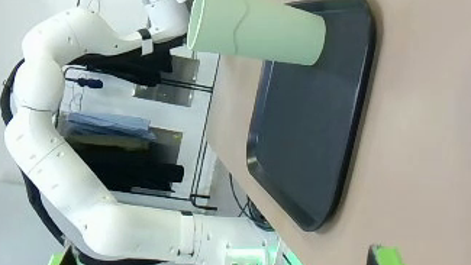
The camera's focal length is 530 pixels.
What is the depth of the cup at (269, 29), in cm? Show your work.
Real span: about 16.3 cm
Edge pixels: (192, 14), (324, 40)
Apparent span = sqrt((324 - 192)^2 + (40 - 14)^2) = 135 px
Depth = focal length * real span / apparent span = 530 * 16.3 / 135 = 64.0 cm
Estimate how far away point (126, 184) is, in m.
4.275
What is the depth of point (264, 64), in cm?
85.3
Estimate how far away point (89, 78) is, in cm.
422.2
